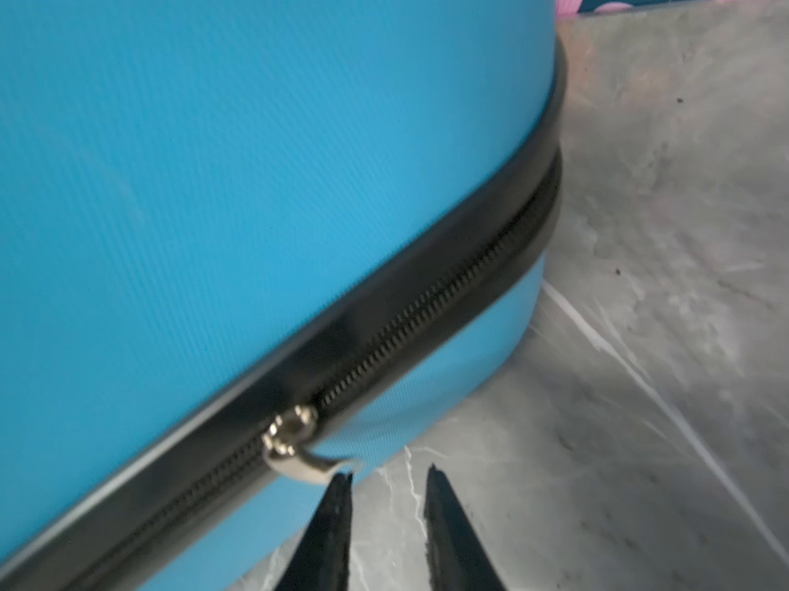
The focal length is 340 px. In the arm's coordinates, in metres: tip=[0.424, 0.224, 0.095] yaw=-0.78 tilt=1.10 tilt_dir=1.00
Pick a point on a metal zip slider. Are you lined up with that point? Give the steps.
Metal zip slider: at (293, 429)
Where the gripper would land if it went straight down: (448, 505)
Gap right in the image ≈ -0.015 m
Gap up in the image ≈ 0.011 m
Image right, in the arm's axes = (cos(yaw), sin(yaw)) = (cos(-0.78), sin(-0.78)) = (0.711, -0.703)
Image up, in the arm's axes = (-sin(yaw), cos(yaw)) = (0.703, 0.711)
Move = gap right × image right + gap up × image up = -0.015 × (0.711, -0.703) + 0.011 × (0.703, 0.711) = (-0.003, 0.018) m
Target = tip + move = (0.424, 0.224) + (-0.003, 0.018) = (0.421, 0.242) m
Length of the move = √((-0.003)² + 0.018²) = 0.018 m
Lined up (within 0.02 m)? 0.018 < 0.02, so yes
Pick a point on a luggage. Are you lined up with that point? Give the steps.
Luggage: at (216, 213)
Where the gripper would land if it went straight down: (448, 505)
Gap right in the image ≈ 0.000 m
Gap up in the image ≈ 0.031 m
Image right, in the arm's axes = (cos(yaw), sin(yaw)) = (cos(-0.78), sin(-0.78)) = (0.711, -0.703)
Image up, in the arm's axes = (-sin(yaw), cos(yaw)) = (0.703, 0.711)
Move = gap right × image right + gap up × image up = 0.000 × (0.711, -0.703) + 0.031 × (0.703, 0.711) = (0.022, 0.022) m
Target = tip + move = (0.424, 0.224) + (0.022, 0.022) = (0.446, 0.246) m
Length of the move = √(0.022² + 0.022²) = 0.031 m
Lined up (within 0.02 m)? 0.031 ≥ 0.02, so no
